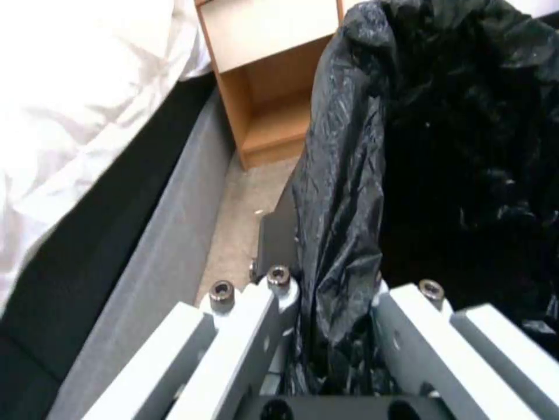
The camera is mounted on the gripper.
Could you estimate how far the point at (271,153) is from the camera? Round it.

The depth of the point at (271,153) is 101 cm.

Depth difference? the point at (194,154) vs. the point at (88,300). Round it.

The depth offset of the point at (194,154) relative to the point at (88,300) is 35 cm.

Distance of the point at (39,297) from the lens? Round it.

The point at (39,297) is at a depth of 40 cm.

How far is the point at (46,248) from where the picture was taken? Round it.

The distance between the lens and the point at (46,248) is 42 cm.

I'd like to know which is nearer the camera: the point at (44,186) or the point at (174,232).

In the comparison between the point at (44,186) and the point at (174,232), the closer to the camera is the point at (44,186).

